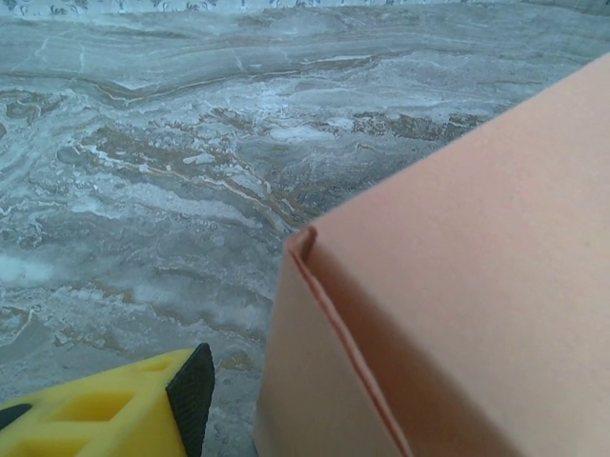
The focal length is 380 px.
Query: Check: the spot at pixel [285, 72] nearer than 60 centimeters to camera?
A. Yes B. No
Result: A. Yes
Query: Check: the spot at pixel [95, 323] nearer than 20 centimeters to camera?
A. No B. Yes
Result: B. Yes
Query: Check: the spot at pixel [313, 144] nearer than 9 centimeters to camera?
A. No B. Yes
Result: A. No
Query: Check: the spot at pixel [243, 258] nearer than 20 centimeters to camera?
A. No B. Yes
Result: B. Yes
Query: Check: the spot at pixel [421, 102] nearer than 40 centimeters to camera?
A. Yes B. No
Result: A. Yes
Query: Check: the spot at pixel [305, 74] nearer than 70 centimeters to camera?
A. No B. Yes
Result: B. Yes
